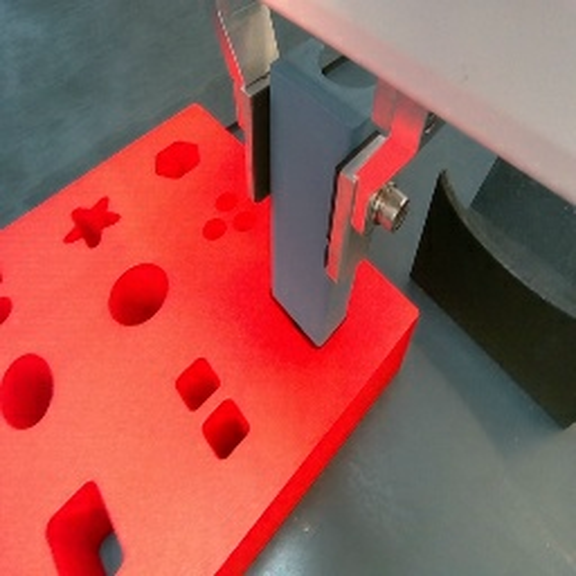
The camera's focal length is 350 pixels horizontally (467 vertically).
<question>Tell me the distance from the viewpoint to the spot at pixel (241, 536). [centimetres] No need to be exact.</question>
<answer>approx. 15 centimetres</answer>
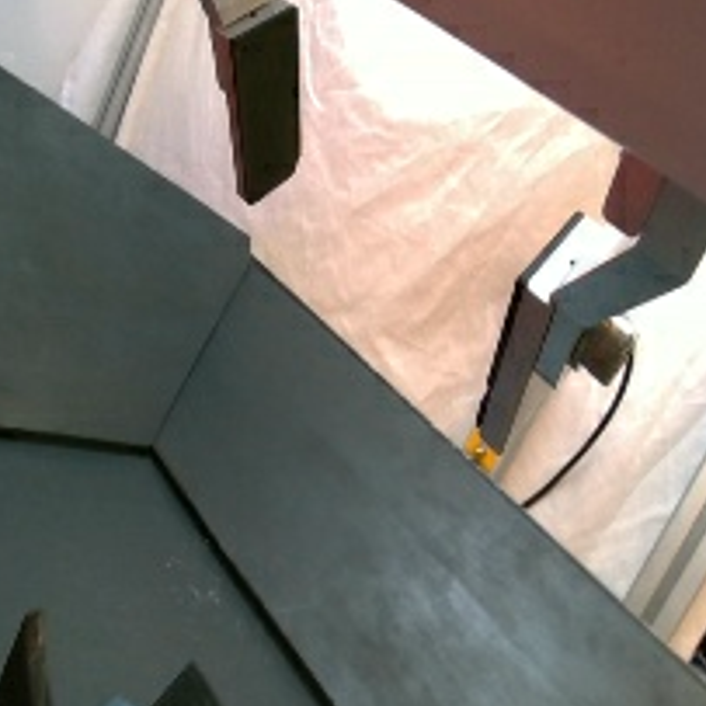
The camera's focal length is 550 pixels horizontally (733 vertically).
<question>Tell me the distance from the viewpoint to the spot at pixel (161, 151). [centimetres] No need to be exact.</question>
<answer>approx. 84 centimetres</answer>
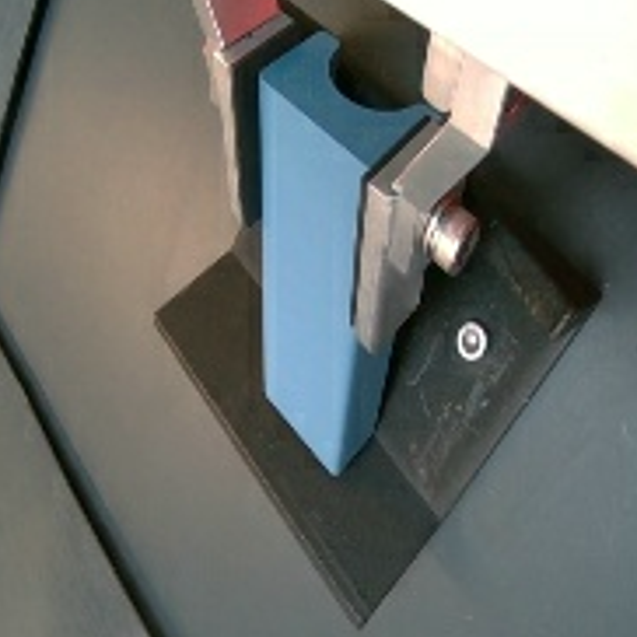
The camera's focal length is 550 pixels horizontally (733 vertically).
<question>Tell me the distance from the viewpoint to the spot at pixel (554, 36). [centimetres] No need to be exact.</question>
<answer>approx. 7 centimetres</answer>
